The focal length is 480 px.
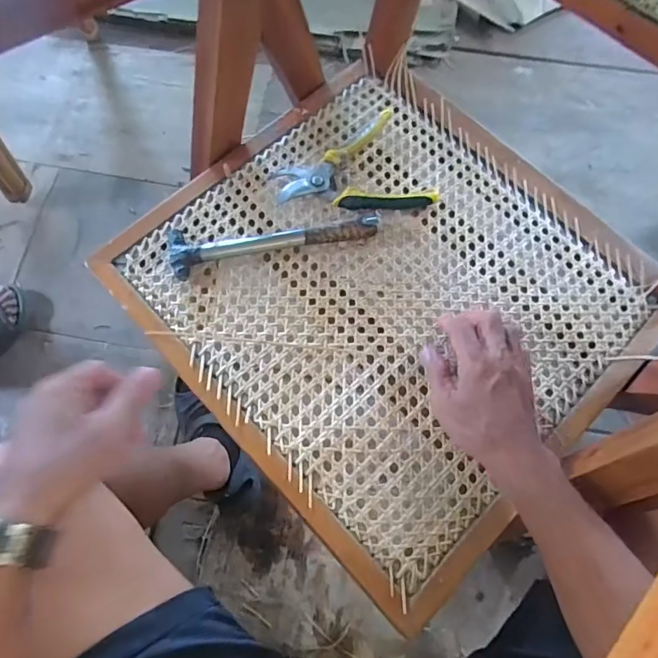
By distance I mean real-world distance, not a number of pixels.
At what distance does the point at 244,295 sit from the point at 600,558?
0.393 m

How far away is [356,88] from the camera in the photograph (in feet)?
2.045

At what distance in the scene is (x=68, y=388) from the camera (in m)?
0.348

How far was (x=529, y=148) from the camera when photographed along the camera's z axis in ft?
3.798

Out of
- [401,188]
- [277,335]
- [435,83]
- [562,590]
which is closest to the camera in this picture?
[562,590]

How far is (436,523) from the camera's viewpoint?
454 mm

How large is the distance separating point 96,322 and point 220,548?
513 mm

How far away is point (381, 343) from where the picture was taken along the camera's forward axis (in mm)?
514

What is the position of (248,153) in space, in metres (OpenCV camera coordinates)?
(-0.098, -0.215, 0.584)

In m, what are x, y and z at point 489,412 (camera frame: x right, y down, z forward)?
(0.139, 0.072, 0.422)

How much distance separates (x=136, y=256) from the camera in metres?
0.536

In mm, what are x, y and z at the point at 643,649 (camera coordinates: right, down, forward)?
(135, 137, 212)

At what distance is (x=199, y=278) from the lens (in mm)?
532

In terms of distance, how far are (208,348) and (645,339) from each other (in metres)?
0.468

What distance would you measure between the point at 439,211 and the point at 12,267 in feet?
3.017

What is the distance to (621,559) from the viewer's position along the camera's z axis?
0.366m

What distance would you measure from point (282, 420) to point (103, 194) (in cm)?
84.6

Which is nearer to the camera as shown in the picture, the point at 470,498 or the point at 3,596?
the point at 3,596

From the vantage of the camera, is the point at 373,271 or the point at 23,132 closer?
the point at 373,271

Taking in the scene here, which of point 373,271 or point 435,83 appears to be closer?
point 373,271

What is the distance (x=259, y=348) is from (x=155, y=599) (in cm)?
24.9

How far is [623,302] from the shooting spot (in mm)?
540

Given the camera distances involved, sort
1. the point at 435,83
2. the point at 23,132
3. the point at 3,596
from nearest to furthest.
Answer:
the point at 3,596, the point at 23,132, the point at 435,83
